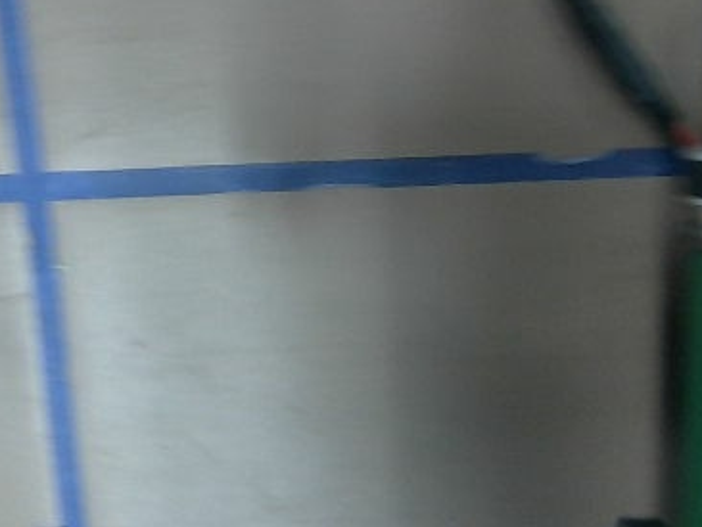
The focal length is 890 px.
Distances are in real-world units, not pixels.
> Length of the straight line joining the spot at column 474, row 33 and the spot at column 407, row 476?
16.1 cm
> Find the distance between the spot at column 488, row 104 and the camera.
30.6 cm
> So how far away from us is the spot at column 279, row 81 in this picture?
30.0 cm
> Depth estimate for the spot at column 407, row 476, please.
33.6 cm
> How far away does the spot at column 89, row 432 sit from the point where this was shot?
32.5 cm
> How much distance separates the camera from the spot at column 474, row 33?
30.0 cm
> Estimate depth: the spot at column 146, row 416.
32.4 cm
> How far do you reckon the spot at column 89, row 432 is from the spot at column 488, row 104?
18.6 cm
